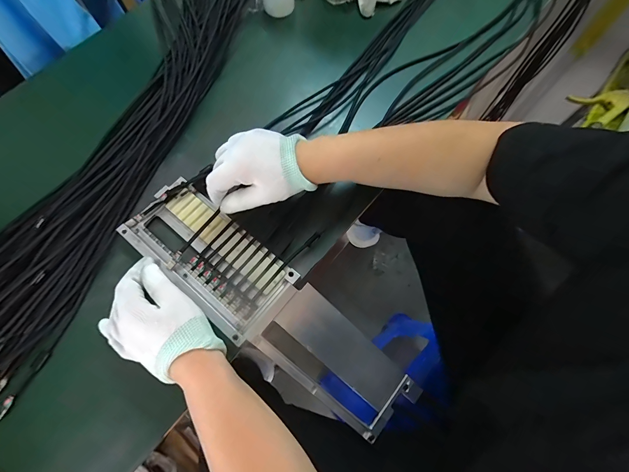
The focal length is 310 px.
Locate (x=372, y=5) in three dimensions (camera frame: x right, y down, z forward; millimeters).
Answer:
(93, -369, 490)

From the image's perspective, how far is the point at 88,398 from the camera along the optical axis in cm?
30.7

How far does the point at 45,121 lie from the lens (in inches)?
21.49

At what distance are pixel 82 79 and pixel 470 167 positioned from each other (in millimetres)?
657

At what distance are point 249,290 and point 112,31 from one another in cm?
53.6

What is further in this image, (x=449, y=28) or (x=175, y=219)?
(x=449, y=28)

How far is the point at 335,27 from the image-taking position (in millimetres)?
514

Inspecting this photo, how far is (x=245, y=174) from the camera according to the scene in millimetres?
305

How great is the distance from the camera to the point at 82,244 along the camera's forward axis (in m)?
0.364

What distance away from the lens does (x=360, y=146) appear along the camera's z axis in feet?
1.047

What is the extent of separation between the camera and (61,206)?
1.226ft

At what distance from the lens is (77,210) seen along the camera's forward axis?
374 mm

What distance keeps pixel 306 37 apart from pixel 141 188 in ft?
1.223

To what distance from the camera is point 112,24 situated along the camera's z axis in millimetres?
528

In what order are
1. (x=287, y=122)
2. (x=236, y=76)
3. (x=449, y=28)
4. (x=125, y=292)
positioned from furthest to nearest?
(x=449, y=28) → (x=236, y=76) → (x=287, y=122) → (x=125, y=292)

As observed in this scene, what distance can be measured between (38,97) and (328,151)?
21.73 inches

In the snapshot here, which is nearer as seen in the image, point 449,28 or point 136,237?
point 136,237

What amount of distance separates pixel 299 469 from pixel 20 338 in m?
0.326

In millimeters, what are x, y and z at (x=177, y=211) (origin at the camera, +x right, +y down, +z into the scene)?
(-169, -31, 377)

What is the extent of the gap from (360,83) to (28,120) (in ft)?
1.878

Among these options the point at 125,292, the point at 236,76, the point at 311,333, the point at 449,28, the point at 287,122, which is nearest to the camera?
the point at 125,292

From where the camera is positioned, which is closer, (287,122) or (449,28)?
(287,122)

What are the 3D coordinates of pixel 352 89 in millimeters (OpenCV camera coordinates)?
(55, -211, 440)
